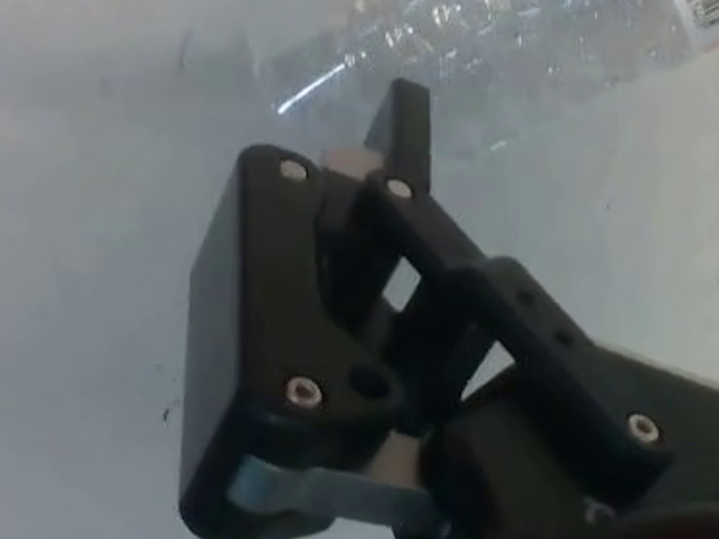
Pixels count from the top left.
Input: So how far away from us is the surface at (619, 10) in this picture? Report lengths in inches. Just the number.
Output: 11.3
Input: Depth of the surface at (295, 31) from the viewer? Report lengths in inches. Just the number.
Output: 14.3
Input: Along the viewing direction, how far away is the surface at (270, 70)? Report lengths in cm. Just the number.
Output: 37.3
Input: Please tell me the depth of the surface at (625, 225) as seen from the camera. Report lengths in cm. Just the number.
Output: 41.1
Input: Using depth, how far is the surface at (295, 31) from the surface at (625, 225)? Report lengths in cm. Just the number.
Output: 13.4
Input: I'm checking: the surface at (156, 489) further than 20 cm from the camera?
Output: Yes.
